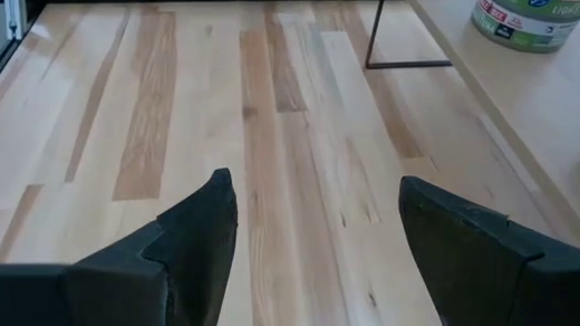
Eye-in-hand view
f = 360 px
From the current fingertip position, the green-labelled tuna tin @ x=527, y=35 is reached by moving 19.2 cm right, 2.3 cm up and 21.9 cm forward.
